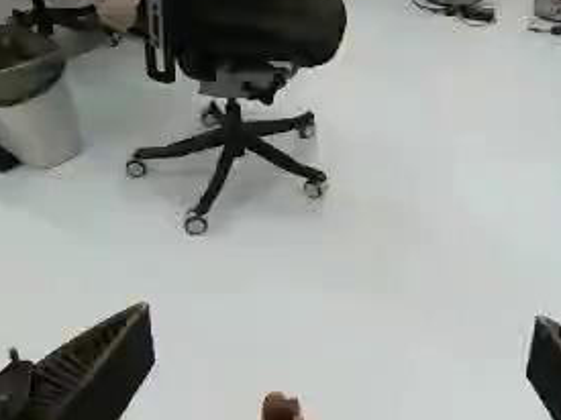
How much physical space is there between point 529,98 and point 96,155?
1.785 meters

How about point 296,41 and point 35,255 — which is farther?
point 35,255

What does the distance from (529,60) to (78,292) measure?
88.86 inches

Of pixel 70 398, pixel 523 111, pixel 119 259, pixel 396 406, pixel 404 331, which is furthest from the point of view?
pixel 523 111

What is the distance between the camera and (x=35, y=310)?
1.322 metres

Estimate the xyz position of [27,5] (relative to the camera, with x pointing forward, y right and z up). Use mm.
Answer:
(3247, -1561, 1276)

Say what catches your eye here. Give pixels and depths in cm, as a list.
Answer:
- office chair (231,21): 121.3 cm
- waste bin (21,96): 160.8 cm

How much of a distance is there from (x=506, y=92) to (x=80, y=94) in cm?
187.8

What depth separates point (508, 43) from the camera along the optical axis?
250.2 cm

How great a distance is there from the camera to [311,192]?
1.601 m

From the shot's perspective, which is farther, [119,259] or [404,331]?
[119,259]

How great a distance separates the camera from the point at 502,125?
74.00 inches

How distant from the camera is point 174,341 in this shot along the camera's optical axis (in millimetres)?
1220

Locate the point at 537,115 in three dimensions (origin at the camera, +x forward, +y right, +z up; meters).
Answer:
(1.925, 1.072, 0.398)

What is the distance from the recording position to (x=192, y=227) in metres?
1.500

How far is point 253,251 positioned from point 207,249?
137mm

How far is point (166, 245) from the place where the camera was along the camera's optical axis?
1479 millimetres

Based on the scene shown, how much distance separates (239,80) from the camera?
1324 mm
